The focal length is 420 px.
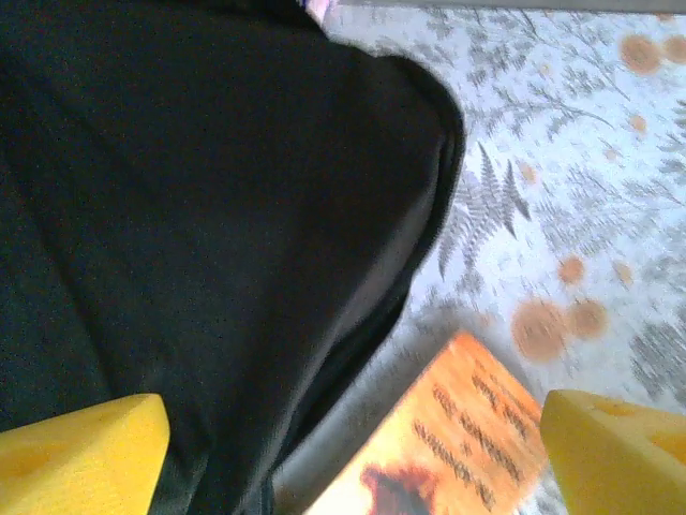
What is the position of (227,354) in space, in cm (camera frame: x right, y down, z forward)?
(-5.3, 4.3, 18.5)

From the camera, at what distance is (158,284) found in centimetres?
18.4

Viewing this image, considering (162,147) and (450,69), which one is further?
(450,69)

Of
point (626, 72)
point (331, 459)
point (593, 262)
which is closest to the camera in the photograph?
point (331, 459)

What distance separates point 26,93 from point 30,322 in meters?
0.102

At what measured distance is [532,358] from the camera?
305 mm

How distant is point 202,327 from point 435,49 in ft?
0.934

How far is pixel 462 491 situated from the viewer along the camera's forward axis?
257 millimetres

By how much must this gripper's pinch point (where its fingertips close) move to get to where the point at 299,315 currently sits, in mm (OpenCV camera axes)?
(-22, -10, 86)

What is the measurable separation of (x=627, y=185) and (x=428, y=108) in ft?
0.839

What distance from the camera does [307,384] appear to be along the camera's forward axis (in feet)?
0.577

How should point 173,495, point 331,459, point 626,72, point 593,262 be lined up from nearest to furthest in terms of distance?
point 173,495
point 331,459
point 593,262
point 626,72

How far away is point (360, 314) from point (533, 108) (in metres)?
0.258

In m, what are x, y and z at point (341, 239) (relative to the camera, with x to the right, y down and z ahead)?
(-0.002, -0.008, 0.181)

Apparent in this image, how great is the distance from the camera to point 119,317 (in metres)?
0.178

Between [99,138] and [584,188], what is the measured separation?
13.33 inches

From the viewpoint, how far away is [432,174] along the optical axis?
0.170 metres

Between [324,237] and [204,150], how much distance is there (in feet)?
0.228

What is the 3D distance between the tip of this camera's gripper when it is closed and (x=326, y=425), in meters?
0.197

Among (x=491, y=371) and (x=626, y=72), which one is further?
(x=626, y=72)

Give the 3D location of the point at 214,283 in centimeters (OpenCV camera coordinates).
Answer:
(-5.9, 1.2, 18.8)

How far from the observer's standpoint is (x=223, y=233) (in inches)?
7.46

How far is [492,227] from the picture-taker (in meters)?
0.317

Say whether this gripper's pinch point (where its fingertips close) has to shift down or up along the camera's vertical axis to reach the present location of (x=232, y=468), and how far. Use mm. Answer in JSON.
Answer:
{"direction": "down", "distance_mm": 55}

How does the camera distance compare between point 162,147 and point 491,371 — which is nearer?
point 162,147

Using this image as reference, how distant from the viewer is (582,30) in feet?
1.183

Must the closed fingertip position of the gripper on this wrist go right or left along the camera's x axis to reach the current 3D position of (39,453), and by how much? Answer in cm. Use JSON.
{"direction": "left", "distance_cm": 5.4}
